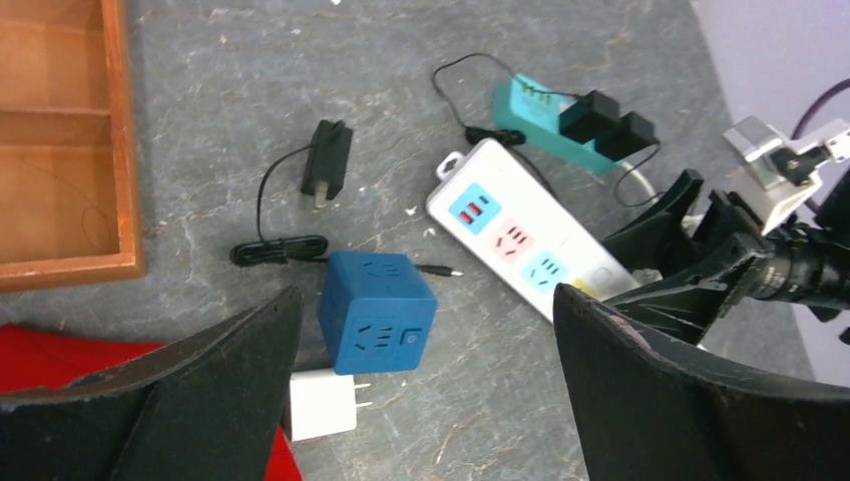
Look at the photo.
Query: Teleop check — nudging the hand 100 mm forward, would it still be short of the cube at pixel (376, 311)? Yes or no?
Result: No.
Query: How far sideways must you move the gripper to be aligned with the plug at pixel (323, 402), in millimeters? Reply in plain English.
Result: The left/right gap between the gripper fingers and the plug at pixel (323, 402) measures 68 mm left.
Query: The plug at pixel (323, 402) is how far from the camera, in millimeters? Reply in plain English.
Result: Seen from the camera, the plug at pixel (323, 402) lies at a depth of 279 mm.
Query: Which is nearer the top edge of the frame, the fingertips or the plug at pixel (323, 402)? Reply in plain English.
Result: The fingertips are closer to the top edge than the plug at pixel (323, 402).
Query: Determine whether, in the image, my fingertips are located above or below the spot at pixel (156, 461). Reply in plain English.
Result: The fingertips appear above the spot at pixel (156, 461) in the image.
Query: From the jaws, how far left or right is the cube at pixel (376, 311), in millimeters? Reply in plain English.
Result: To line the gripper up with the cube at pixel (376, 311), it needs to move 31 mm left.
